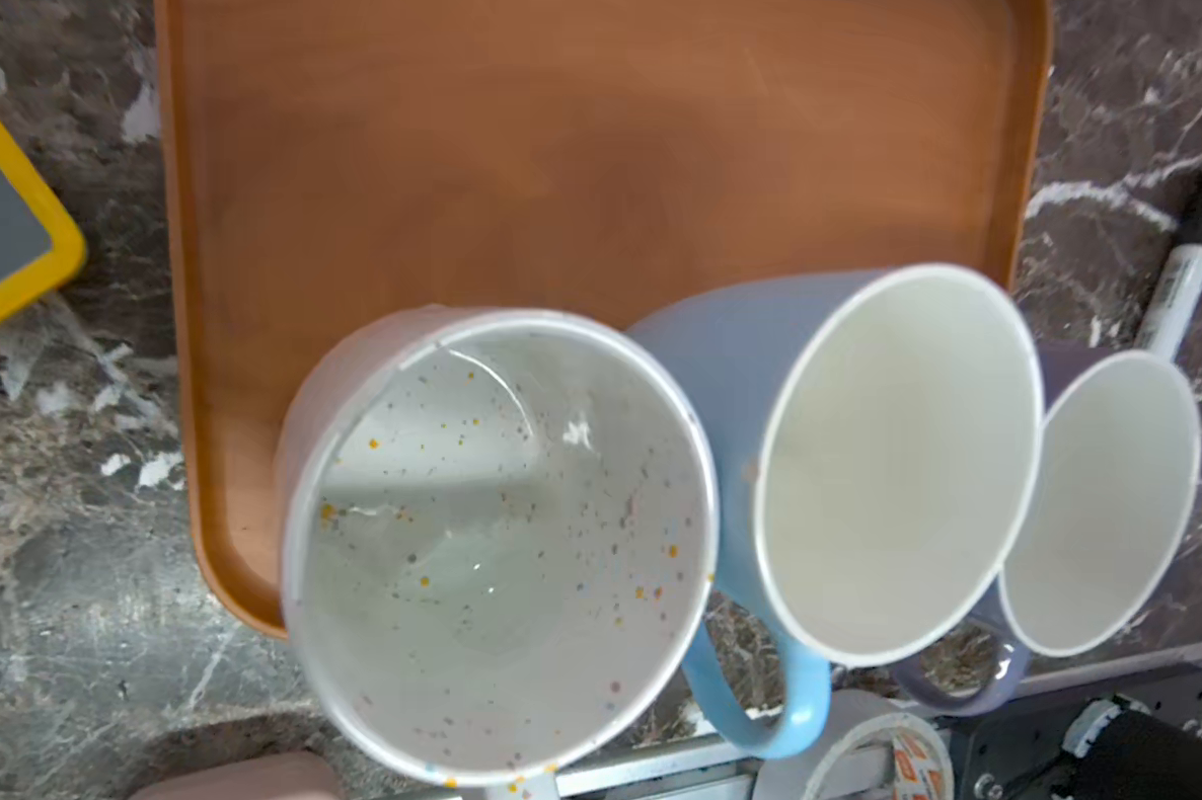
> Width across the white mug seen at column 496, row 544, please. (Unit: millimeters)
Side to side, the width of the white mug seen at column 496, row 544 is about 86 mm.
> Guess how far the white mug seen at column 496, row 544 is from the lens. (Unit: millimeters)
From where the picture was taken, the white mug seen at column 496, row 544 is about 211 mm away.
